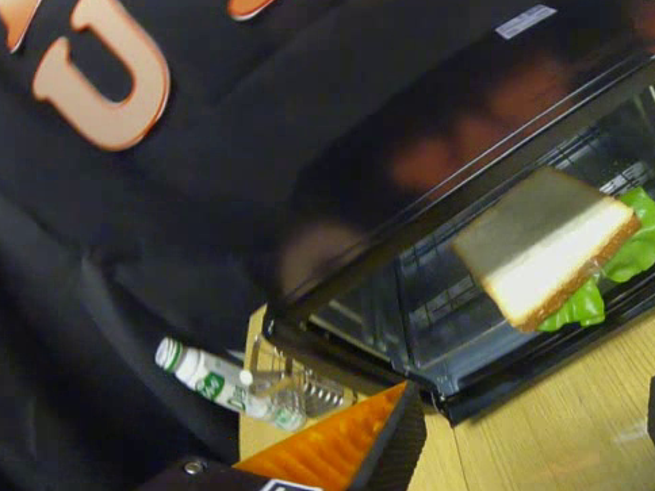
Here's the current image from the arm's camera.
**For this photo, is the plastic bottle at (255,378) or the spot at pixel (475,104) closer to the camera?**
the spot at pixel (475,104)

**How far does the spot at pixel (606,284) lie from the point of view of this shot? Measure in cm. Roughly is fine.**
24 cm

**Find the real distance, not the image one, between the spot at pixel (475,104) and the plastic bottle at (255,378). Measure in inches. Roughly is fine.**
13 in

